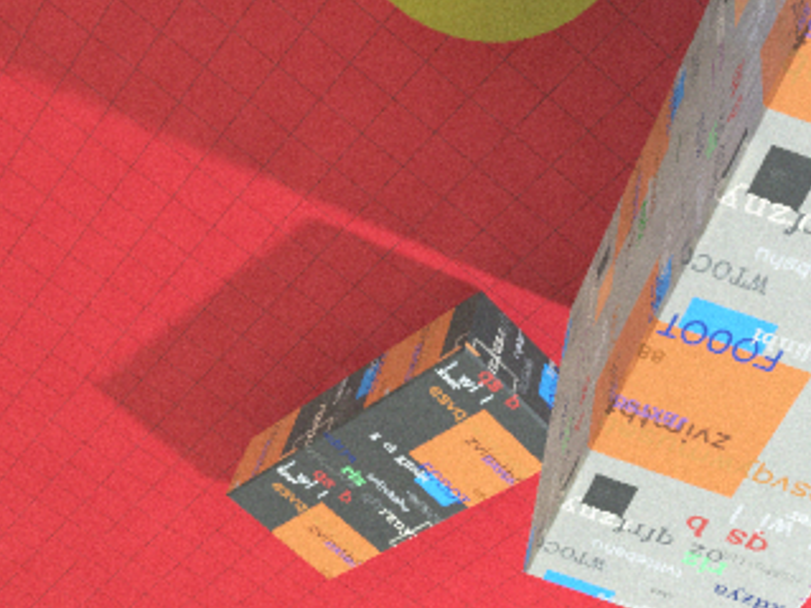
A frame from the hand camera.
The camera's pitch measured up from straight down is 39 deg.
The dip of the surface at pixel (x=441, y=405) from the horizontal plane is 0 deg.
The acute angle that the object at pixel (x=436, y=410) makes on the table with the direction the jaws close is 43 deg.
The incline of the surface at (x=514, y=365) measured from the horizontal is 90 deg.
